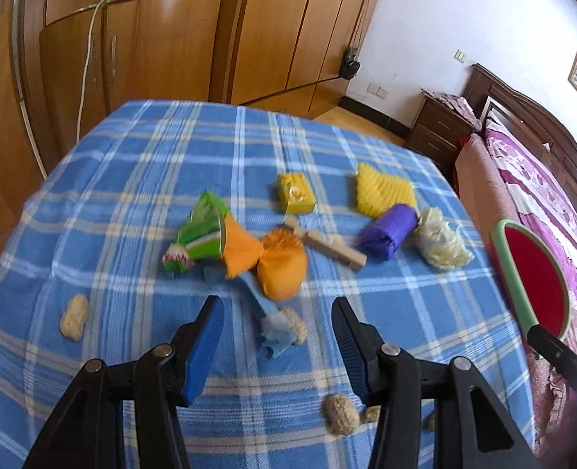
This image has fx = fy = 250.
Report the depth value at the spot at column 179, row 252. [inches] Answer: From the viewpoint of this photo, the spot at column 179, row 252 is 5.5 inches away.
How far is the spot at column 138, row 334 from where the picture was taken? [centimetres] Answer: The distance from the camera to the spot at column 138, row 334 is 12.9 centimetres.
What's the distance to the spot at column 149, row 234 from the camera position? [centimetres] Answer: From the viewpoint of this photo, the spot at column 149, row 234 is 17.7 centimetres away.
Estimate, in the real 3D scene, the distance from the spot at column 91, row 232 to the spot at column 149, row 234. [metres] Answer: The real-world distance between the spot at column 91, row 232 and the spot at column 149, row 234 is approximately 0.055 metres.
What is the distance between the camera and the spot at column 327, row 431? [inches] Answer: Seen from the camera, the spot at column 327, row 431 lies at a depth of 4.6 inches.
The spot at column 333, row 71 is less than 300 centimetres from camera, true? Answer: Yes.
